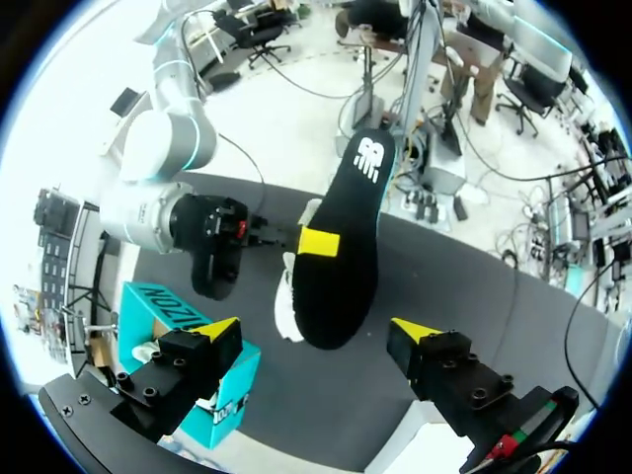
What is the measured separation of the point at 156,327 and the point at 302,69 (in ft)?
8.519

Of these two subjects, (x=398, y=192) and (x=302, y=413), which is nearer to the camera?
(x=302, y=413)

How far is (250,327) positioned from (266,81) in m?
2.471

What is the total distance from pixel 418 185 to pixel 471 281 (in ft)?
2.832

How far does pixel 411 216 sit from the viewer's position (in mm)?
1075

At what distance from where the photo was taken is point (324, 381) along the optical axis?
39.7 cm

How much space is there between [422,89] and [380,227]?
0.715 m

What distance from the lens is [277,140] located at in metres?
1.525

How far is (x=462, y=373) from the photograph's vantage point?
0.043 m

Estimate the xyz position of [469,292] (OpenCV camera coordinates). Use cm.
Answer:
(35.8, 11.8, 38.4)

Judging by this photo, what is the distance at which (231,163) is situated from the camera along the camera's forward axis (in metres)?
1.564

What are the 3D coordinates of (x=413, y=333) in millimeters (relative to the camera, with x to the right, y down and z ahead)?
(43, 41, 80)

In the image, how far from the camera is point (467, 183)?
1.166 m

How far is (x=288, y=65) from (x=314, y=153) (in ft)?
5.143

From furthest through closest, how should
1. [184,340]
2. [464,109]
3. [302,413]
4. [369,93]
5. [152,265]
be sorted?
[464,109] → [369,93] → [152,265] → [302,413] → [184,340]

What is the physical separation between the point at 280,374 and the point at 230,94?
268.0 cm

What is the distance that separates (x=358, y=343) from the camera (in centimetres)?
40.7

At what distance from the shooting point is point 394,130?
960 mm

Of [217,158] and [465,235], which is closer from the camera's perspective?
[465,235]

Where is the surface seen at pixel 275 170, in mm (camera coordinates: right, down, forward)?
(-308, -531, 1454)

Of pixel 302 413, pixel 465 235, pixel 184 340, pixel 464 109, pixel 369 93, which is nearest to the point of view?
pixel 184 340

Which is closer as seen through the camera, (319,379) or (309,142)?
(319,379)

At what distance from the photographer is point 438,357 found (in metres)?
0.056
